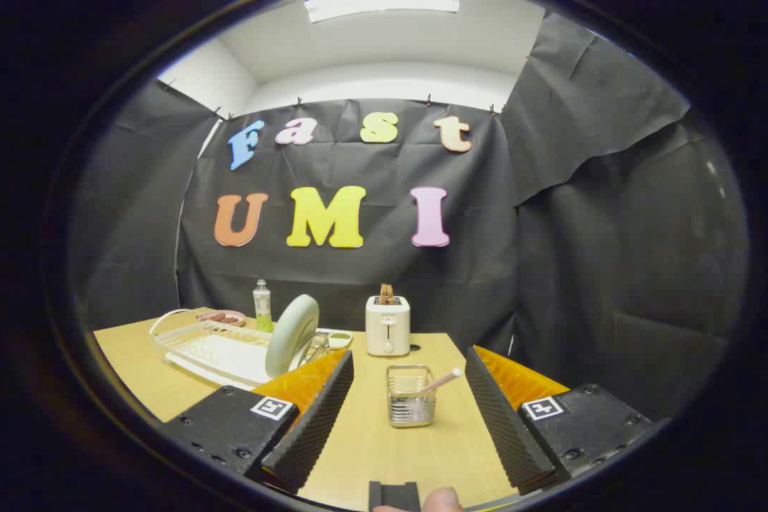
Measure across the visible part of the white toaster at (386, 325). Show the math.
Physical span ≈ 11.4 cm
Opposite edges: (365, 325), (409, 325)
Span in pixels = 409 - 365 = 44 px
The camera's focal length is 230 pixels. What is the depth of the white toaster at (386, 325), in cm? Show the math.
Depth = focal length × physical span / span in pixels = 230 × 11.4 / 44 = 59.6 cm
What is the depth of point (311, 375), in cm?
9.7
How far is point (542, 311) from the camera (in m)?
0.728
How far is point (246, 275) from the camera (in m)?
0.821
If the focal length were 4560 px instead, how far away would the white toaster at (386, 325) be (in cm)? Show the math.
Depth = focal length × physical span / span in pixels = 4560 × 11.4 / 44 = 1181.5 cm
